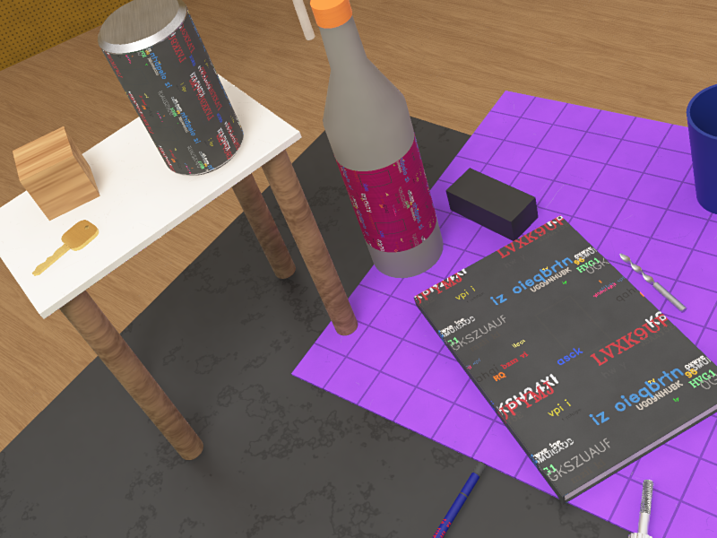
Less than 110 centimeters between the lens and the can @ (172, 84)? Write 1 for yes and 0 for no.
1
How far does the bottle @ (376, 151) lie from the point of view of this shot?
74.4 centimeters.
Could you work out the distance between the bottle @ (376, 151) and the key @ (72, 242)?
26.5 centimeters.
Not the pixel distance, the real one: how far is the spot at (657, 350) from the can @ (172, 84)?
45.0 centimeters.
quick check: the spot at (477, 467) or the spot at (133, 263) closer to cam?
The spot at (477, 467).
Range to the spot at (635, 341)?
73.8 centimeters.
